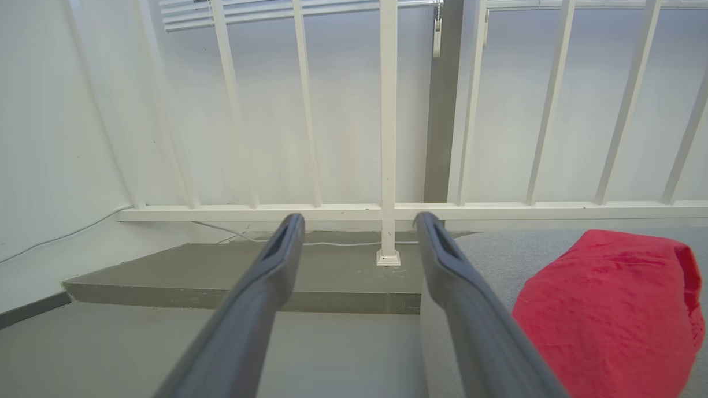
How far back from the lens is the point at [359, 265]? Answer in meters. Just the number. 0.87
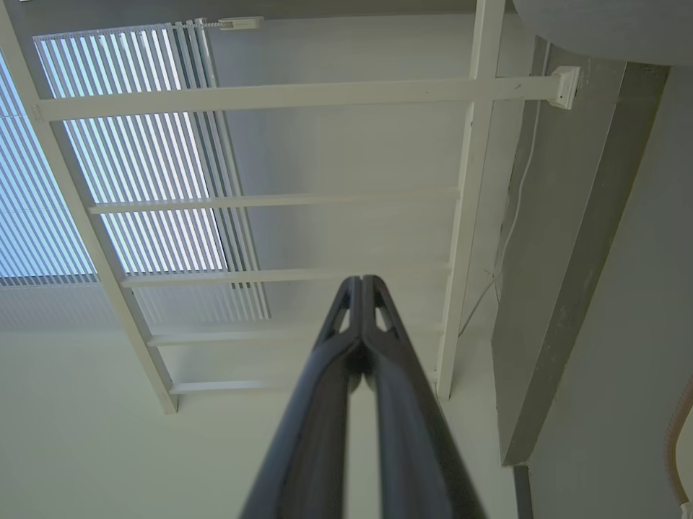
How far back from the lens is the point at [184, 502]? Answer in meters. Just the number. 1.01
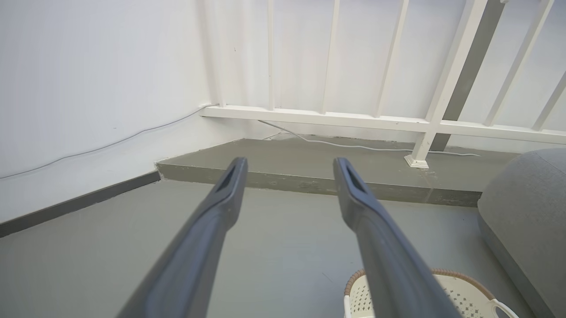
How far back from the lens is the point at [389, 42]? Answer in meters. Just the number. 0.86
